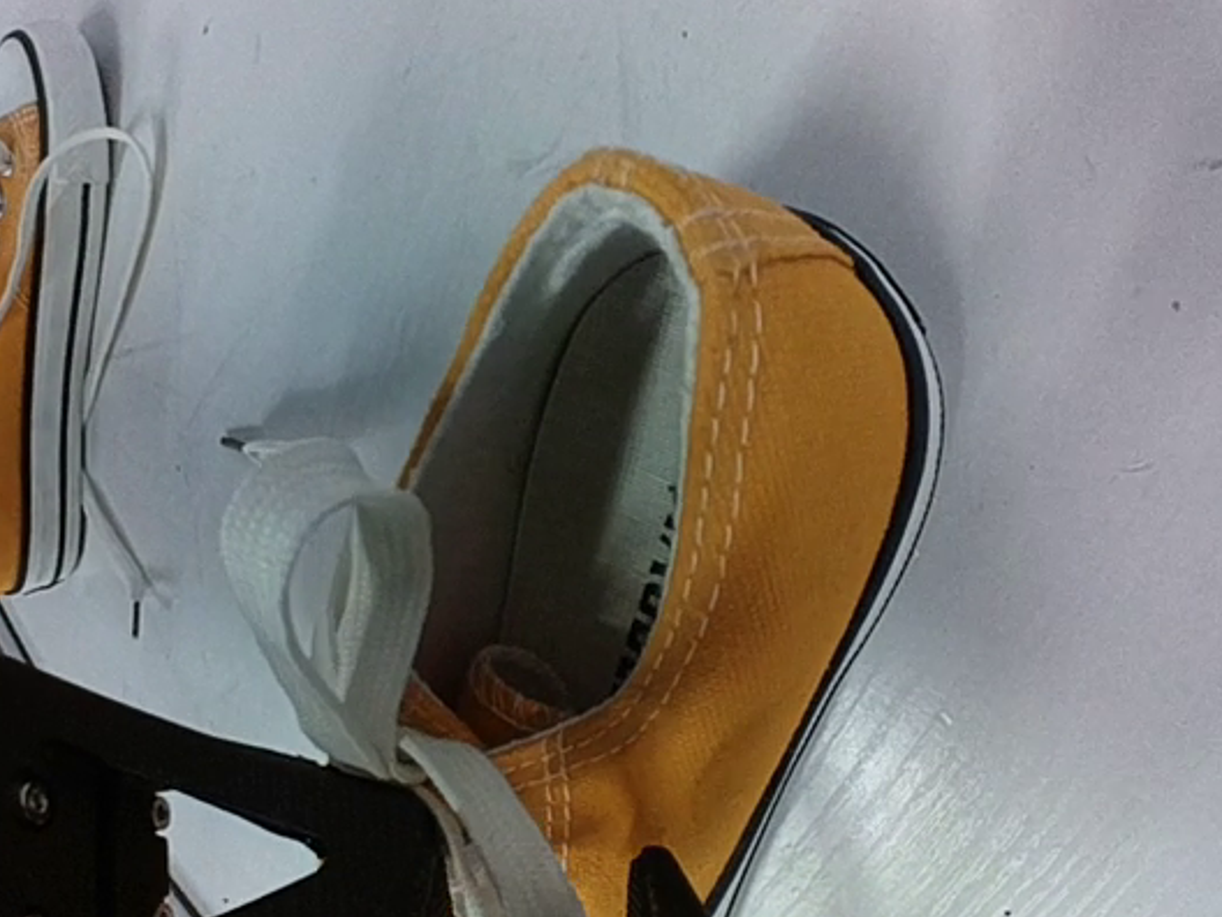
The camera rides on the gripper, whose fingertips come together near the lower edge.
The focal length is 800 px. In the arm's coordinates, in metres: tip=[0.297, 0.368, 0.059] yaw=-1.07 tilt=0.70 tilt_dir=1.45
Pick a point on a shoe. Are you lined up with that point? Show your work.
Shoe: pixel (5, 357)
Where the gripper would land, going straight down: (577, 859)
Error right in the image ≈ -0.270 m
Error up in the image ≈ 0.086 m
Image right, in the arm's axes = (cos(yaw), sin(yaw)) = (cos(-1.07), sin(-1.07)) = (0.480, -0.877)
Image up, in the arm's axes = (-sin(yaw), cos(yaw)) = (0.877, 0.480)
Move = error right × image right + error up × image up = -0.270 × (0.480, -0.877) + 0.086 × (0.877, 0.480) = (-0.054, 0.278) m
Target = tip + move = (0.297, 0.368) + (-0.054, 0.278) = (0.243, 0.646) m
Length of the move = √((-0.054)² + 0.278²) = 0.283 m
Lined up (within 0.02 m)? 0.283 ≥ 0.02, so no
